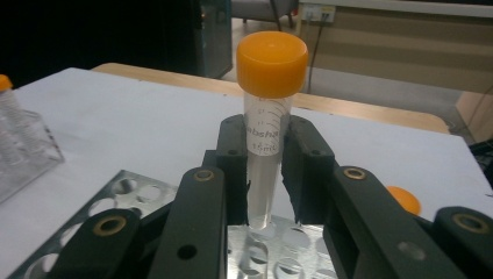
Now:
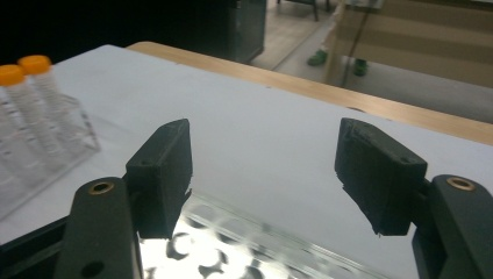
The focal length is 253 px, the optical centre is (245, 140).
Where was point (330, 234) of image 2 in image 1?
[275, 211]
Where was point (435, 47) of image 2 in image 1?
[384, 53]
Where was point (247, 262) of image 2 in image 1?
hidden
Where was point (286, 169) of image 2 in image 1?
hidden
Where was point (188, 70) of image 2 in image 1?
[150, 85]
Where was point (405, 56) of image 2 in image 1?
[359, 63]
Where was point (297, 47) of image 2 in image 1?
hidden
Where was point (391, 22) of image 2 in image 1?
[343, 34]
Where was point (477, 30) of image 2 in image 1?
[415, 37]
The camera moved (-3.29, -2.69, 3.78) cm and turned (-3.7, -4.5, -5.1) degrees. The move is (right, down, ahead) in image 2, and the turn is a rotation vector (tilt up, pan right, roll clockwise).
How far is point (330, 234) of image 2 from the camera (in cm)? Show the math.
Match in image 1: (275, 211)
Lens distortion: small
With the camera's turn undone = (275, 211) rotated by (3.7, 4.5, 5.1) degrees = (289, 198)
Disparity in x = 289 - 330 = -41 px
Pixels from centre = 289 - 245 = 44 px
Depth = (focal length * move right - pixels from centre * move ahead) / disparity = (253 * (-3.29) - 44 * 3.78) / (-41) = (-832.37 - 166.32) / (-41) = -998.69 / (-41) = 24.4 cm
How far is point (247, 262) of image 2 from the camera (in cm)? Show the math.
Match in image 1: hidden, so can't triangulate
Depth by eye: about 21.8 cm
